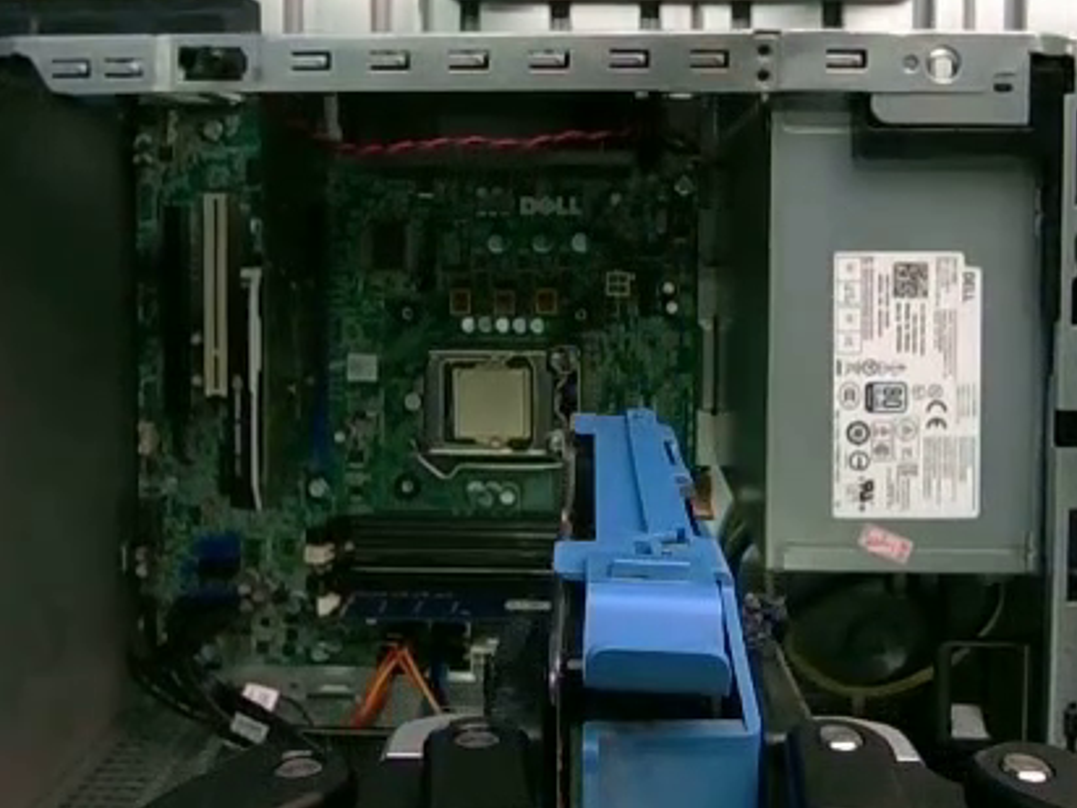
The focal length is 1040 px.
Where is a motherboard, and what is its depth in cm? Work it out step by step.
Location: (380, 325)
Opposite edges: (138, 381), (698, 378)
Apparent span = sqrt((698 - 138)^2 + (381 - 378)^2) = 560 px
True span ≈ 24.1 cm
Distance = focal length * true span / apparent span = 1040 * 24.1 / 560 = 44.8 cm
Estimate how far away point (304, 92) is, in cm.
28.7
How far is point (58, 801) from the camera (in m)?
0.371
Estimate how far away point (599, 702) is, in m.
0.132
